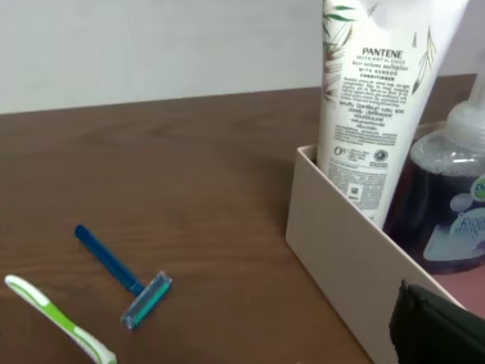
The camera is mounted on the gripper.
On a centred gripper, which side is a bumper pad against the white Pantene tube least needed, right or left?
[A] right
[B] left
[B]
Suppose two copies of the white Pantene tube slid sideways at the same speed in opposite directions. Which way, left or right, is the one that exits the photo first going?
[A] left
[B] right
[B]
